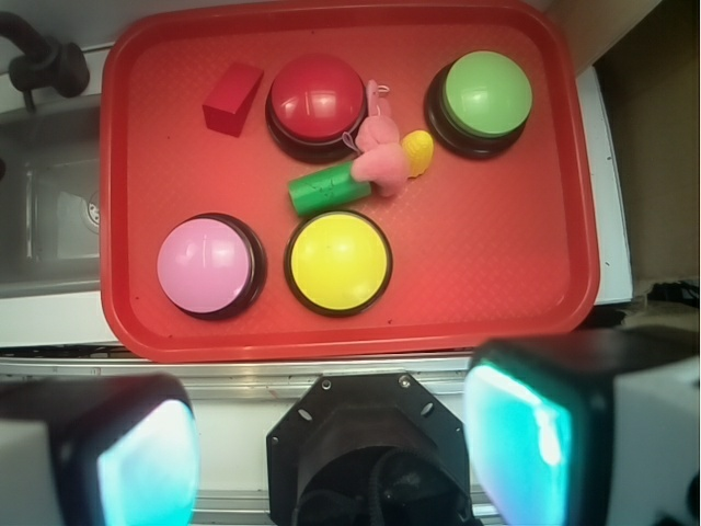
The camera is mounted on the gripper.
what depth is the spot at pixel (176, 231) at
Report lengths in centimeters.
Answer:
26.6 cm.
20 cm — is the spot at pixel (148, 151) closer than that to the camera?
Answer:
Nope.
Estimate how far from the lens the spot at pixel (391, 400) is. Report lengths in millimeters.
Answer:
263 mm.
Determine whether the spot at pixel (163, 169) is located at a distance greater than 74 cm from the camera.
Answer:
Nope.
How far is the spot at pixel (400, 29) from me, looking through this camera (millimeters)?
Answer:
317 mm.
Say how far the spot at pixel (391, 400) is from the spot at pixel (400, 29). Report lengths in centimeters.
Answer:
31.9 cm.
